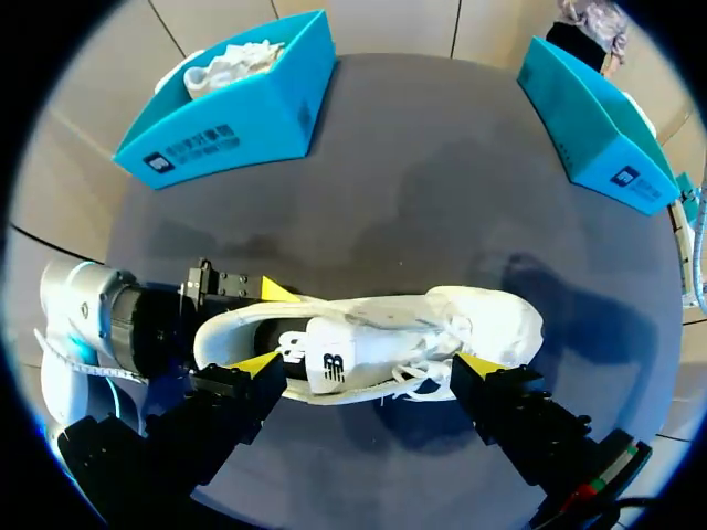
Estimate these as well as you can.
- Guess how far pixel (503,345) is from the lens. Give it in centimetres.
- About 15.9cm
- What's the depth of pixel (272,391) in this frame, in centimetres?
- About 9.5cm
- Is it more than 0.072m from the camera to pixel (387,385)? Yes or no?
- Yes
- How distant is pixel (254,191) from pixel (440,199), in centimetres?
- About 24.0cm
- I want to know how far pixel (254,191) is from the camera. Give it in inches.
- About 10.8in
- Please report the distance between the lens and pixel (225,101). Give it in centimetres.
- About 16.2cm
